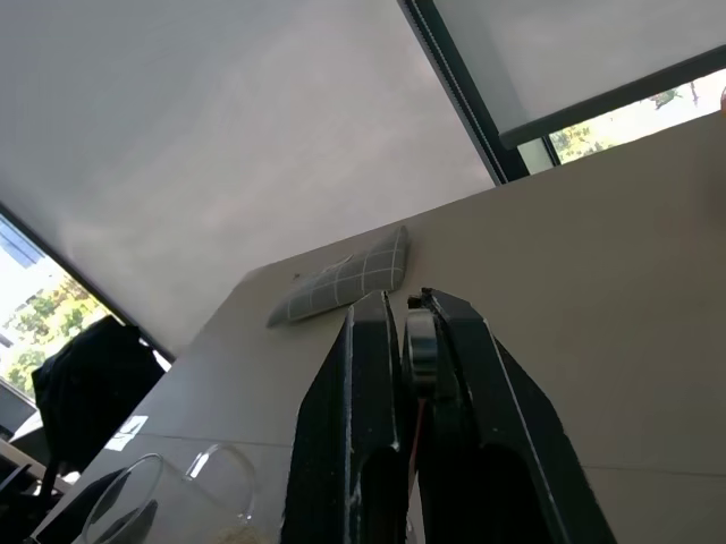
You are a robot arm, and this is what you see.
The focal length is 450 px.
what is distance between pixel x=574, y=119 and pixel x=659, y=74
(Unit: inches) No need to be exact.
Answer: 5 in
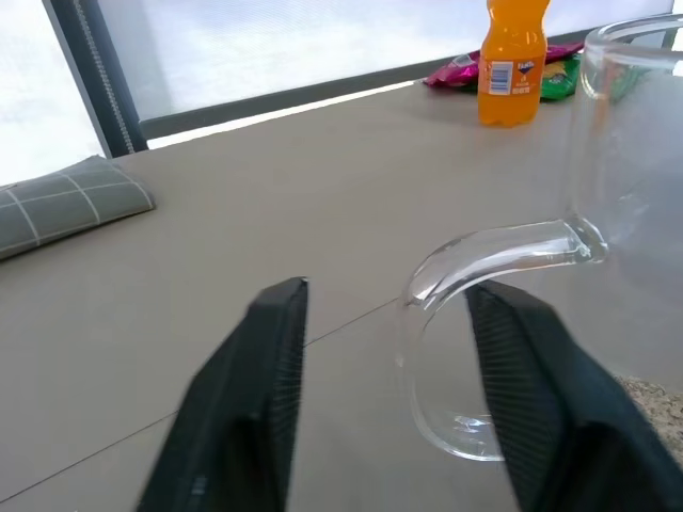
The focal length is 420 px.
what is distance between pixel x=105, y=353 and pixel x=349, y=45
(Unit: inches) No need to be exact.
Answer: 29 in
